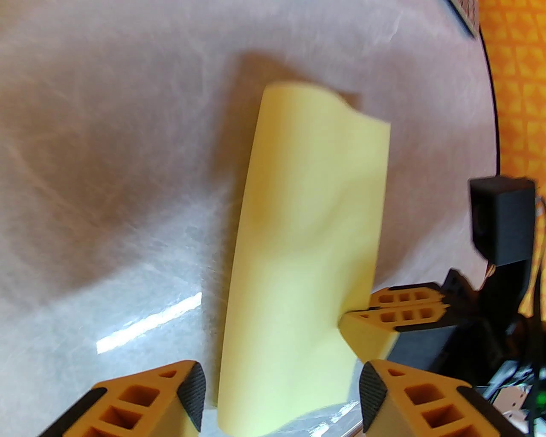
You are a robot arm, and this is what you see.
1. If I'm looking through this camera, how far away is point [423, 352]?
13.4 cm
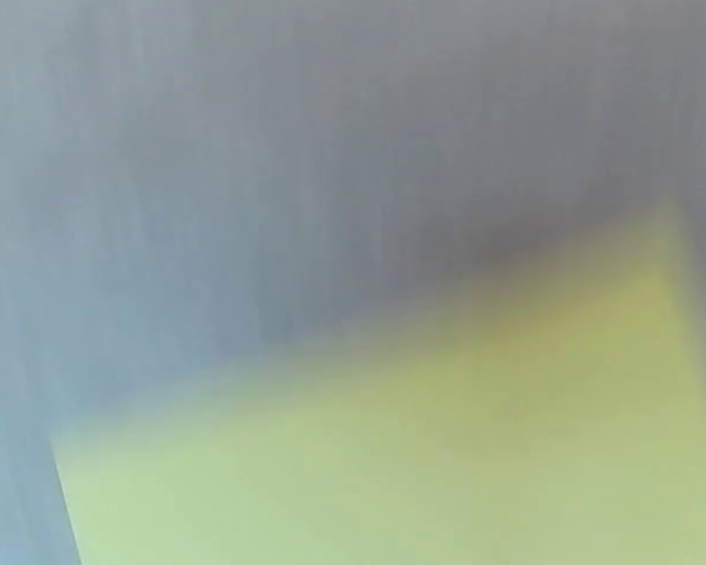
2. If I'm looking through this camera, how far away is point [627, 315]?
18.4 cm
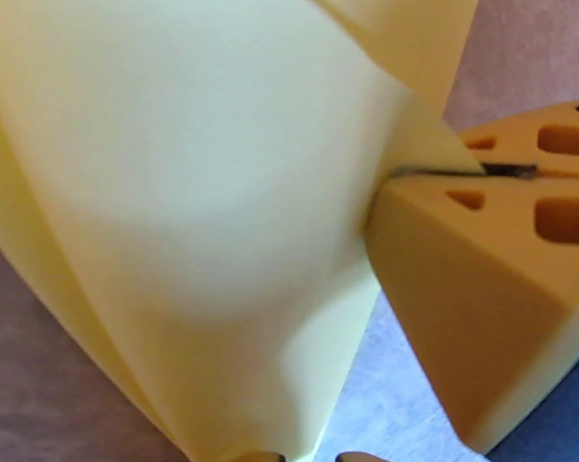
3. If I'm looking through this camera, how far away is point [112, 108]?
5.7 cm
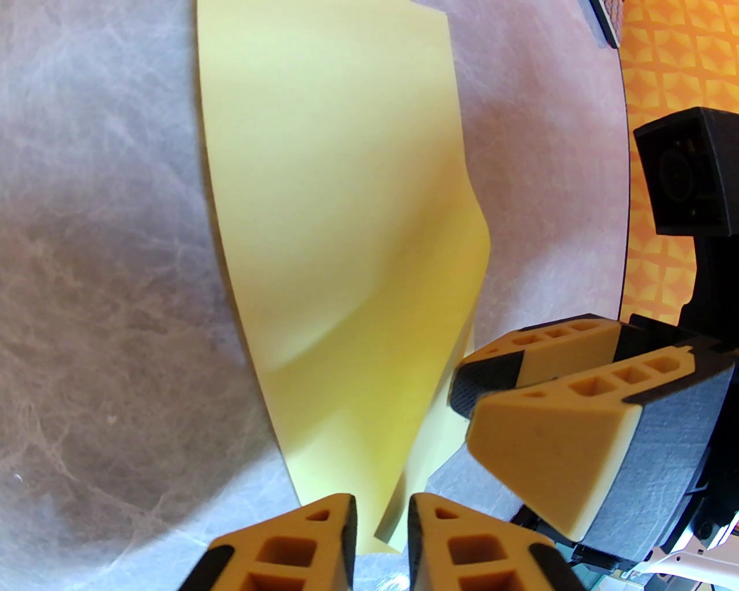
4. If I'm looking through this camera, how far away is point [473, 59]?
12.7 cm
